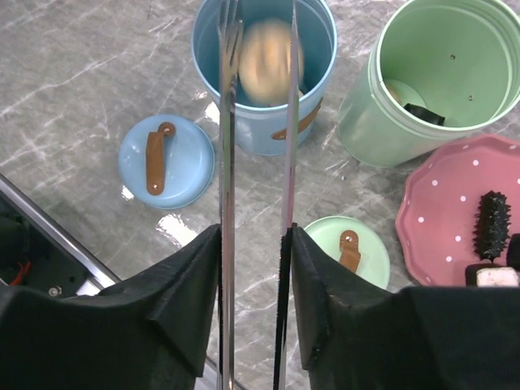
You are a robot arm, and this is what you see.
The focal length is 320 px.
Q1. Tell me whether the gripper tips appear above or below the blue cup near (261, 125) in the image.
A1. Below.

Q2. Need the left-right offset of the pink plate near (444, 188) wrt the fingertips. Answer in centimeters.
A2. Right 20.3 centimeters.

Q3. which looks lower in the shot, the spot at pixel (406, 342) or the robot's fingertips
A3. The spot at pixel (406, 342).

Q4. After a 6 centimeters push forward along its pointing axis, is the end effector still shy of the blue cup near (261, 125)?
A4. Yes.

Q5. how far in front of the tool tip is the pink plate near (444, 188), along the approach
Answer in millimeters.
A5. Roughly 150 millimeters.

